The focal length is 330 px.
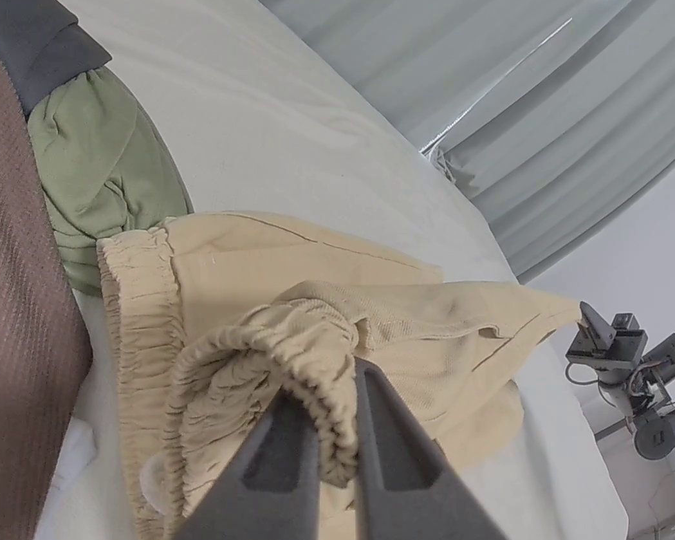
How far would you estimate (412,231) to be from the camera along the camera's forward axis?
1.879ft

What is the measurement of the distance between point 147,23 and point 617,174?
85.53 inches

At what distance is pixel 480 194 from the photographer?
1.547 metres

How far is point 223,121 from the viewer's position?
11.78 inches

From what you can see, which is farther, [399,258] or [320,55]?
[320,55]

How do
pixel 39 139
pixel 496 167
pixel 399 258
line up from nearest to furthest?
pixel 39 139, pixel 399 258, pixel 496 167

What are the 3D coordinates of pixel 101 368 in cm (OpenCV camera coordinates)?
(-10.7, 5.1, 13.6)

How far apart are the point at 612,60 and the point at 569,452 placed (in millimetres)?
1447

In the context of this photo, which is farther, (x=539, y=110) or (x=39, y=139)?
(x=539, y=110)

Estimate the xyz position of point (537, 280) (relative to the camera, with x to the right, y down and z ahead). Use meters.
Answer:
(1.313, 0.117, 2.044)

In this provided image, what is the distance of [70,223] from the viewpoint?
0.130 meters

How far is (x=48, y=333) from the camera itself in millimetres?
106

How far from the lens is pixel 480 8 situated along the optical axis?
0.839 m

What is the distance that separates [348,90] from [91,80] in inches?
36.22

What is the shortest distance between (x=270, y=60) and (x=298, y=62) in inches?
7.32

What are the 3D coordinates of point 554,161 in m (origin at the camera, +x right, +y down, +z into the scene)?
(1.083, -0.482, 1.410)

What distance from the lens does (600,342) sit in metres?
0.381

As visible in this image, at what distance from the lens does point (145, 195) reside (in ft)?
0.515

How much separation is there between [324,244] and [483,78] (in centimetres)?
117.8

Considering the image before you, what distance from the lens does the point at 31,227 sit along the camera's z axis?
107 mm

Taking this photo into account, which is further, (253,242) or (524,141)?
(524,141)

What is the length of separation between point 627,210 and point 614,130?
669mm

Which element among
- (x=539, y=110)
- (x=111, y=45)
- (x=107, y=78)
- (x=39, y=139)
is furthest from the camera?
(x=539, y=110)
